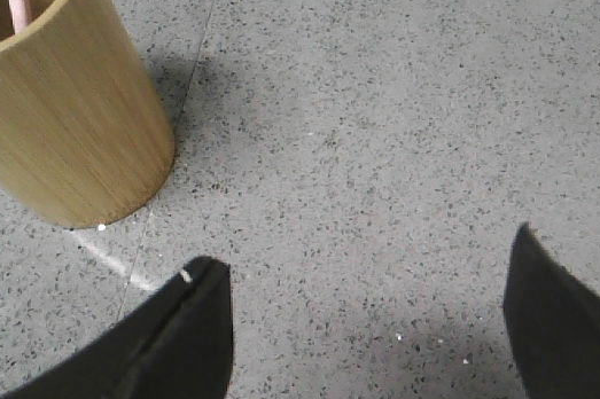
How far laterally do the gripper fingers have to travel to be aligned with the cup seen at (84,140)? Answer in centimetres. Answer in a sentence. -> The off-center distance of the cup seen at (84,140) from the gripper centerline is 10.9 cm to the left.
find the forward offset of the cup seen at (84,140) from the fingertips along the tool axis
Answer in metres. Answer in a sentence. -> The axial distance from the jaws to the cup seen at (84,140) is 0.108 m.
